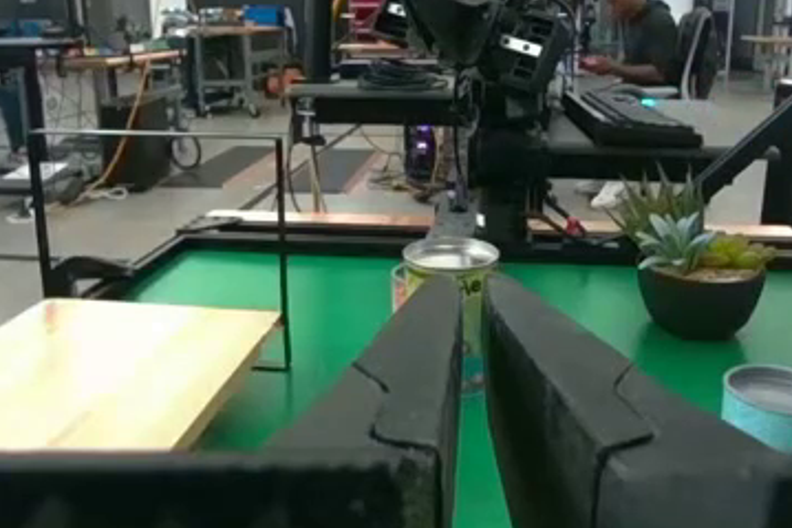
hand move to the can at (779, 403) - 22.3 cm to the right, then 22.9 cm down, then 27.5 cm forward
